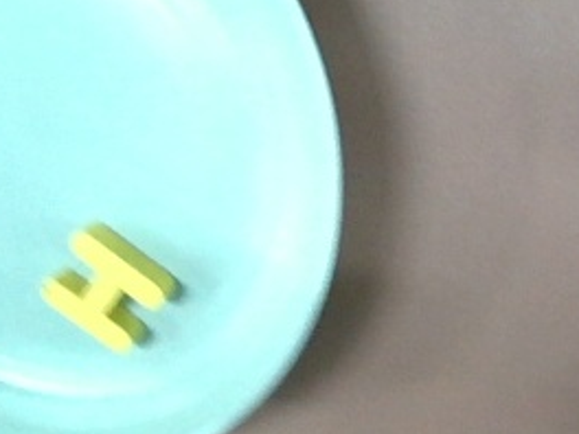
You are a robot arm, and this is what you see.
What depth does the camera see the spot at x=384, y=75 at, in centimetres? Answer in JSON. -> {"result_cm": 23.0}
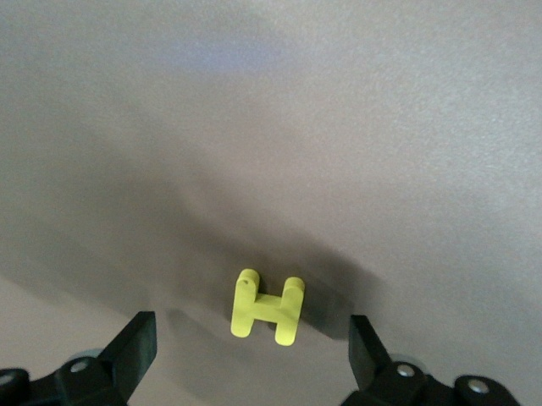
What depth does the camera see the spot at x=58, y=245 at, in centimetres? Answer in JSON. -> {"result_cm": 15.0}
